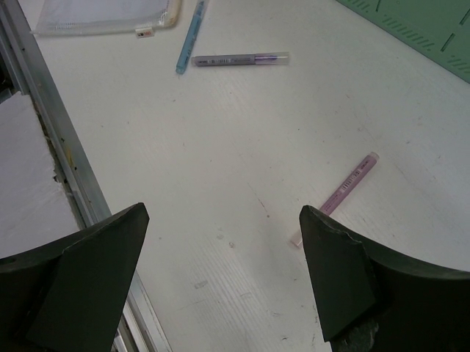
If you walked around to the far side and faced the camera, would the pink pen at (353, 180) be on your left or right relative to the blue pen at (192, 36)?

Left.

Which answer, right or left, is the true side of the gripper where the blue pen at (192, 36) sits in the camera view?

Left.

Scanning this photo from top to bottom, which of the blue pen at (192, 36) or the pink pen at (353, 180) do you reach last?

The pink pen.

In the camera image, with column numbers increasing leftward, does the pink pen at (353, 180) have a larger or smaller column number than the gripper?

Smaller.

